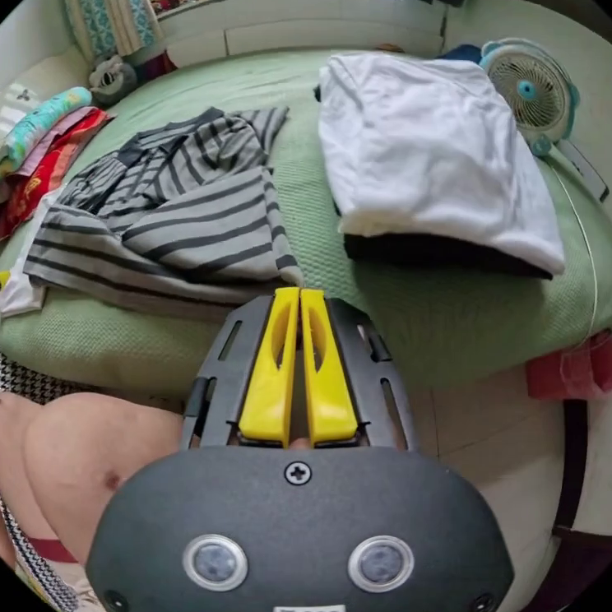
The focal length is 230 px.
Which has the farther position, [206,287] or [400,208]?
[206,287]

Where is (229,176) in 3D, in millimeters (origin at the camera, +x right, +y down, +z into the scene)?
(-96, -160, 249)

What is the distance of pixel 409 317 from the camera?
186 millimetres

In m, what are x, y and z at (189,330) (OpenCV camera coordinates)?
(-0.112, 0.024, 0.205)

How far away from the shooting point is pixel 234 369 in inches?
2.97

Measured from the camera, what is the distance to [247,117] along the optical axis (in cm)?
30.4

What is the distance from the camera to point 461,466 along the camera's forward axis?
1.438 feet

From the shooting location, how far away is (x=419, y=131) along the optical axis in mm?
116

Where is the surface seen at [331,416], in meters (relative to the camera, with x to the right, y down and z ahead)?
(0.008, 0.033, 0.064)

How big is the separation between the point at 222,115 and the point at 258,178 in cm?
25.0

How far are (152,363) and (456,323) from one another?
1.006 ft

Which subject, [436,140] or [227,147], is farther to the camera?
[227,147]

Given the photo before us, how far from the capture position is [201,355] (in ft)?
0.67

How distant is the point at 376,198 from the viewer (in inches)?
4.11

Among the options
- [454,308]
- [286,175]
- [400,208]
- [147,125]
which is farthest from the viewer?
[147,125]

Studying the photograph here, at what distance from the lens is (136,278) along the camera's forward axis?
20.4cm

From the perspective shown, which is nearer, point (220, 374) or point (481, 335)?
point (220, 374)

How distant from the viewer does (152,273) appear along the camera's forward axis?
0.655ft

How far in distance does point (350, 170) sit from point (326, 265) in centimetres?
9.5

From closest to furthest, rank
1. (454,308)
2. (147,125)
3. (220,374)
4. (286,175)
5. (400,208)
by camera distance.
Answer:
(220,374)
(400,208)
(454,308)
(286,175)
(147,125)

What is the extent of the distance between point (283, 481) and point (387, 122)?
0.19m

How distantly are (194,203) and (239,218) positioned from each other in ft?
0.23

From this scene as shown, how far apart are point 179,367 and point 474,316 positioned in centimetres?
29.3
